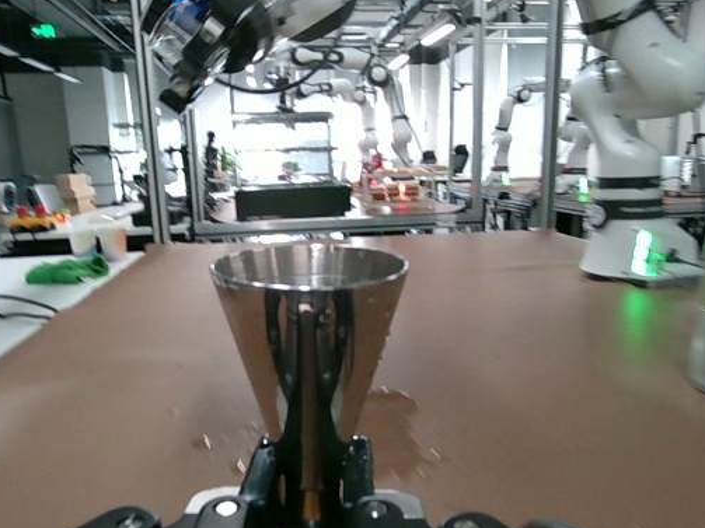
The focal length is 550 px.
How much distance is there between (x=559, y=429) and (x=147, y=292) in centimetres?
78.9

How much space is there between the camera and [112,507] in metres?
0.370

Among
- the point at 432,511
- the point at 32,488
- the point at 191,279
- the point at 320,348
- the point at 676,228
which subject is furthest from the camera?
the point at 191,279

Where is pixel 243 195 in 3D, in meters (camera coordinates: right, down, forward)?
(-0.442, -0.275, 2.199)

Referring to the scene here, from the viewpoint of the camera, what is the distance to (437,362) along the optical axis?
0.627 m

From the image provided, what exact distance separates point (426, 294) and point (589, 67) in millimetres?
479

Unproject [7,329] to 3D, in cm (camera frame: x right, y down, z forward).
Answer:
(-53.8, 10.3, 83.3)

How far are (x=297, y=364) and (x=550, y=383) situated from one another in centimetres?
50.2

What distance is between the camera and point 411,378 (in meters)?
0.582

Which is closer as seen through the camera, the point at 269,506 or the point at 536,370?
the point at 269,506

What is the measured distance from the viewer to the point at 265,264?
0.144 m

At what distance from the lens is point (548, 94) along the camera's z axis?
1636 mm

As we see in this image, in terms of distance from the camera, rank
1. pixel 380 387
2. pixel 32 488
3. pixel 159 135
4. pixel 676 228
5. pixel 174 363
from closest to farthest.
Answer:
pixel 32 488 < pixel 380 387 < pixel 174 363 < pixel 676 228 < pixel 159 135

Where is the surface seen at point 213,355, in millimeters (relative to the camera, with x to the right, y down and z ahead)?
(-173, 114, 673)

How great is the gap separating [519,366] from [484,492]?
0.254 metres

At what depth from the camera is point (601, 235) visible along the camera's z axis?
1011 mm

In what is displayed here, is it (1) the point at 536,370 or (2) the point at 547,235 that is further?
(2) the point at 547,235

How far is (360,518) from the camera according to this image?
0.372 ft

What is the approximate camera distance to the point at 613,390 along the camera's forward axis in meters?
0.540

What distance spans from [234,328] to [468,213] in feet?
7.362

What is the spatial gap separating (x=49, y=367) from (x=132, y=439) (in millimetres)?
245

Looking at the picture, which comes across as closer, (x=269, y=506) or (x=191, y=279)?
(x=269, y=506)

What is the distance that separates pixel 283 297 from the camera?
0.113 meters
